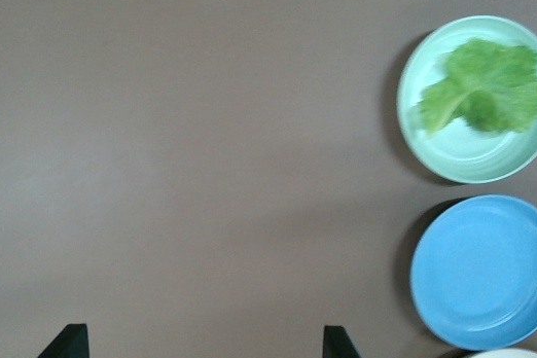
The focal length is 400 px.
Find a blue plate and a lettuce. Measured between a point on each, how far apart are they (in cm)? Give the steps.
Blue plate: pixel (485, 271), depth ≈ 50.7 cm
Lettuce: pixel (487, 85), depth ≈ 46.8 cm
Gap in the image plane ≈ 22.8 cm
Depth gap = 50.7 − 46.8 = 3.9 cm
Total distance = √(gap in the image plane² + depth gap²) = √(22.8² + 3.9²) = 23.1 cm
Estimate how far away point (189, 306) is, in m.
0.508
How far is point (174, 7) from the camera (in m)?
0.475
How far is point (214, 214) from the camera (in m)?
0.499
